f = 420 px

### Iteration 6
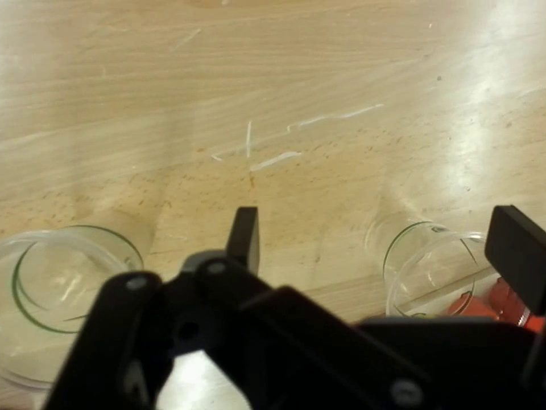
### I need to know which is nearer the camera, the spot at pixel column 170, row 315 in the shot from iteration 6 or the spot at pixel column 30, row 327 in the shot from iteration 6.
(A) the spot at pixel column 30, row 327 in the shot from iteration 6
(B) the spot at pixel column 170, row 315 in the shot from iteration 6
(B)

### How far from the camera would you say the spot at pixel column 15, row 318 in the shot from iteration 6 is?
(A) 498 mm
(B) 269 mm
(B)


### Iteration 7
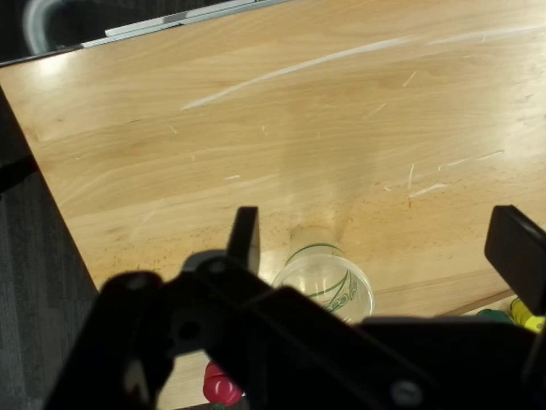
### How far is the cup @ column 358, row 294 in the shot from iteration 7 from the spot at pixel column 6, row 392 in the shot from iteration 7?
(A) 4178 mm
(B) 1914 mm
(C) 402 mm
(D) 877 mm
(B)

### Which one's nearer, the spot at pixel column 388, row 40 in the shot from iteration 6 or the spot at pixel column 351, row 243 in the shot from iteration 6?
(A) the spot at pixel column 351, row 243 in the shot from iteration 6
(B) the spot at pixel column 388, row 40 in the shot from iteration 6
(B)

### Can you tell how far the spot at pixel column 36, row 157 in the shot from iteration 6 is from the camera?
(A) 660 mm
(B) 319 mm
(B)

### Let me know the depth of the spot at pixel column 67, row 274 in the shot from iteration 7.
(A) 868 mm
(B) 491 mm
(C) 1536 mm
(C)

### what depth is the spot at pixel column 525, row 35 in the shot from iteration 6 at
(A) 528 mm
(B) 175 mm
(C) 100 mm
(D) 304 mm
(D)

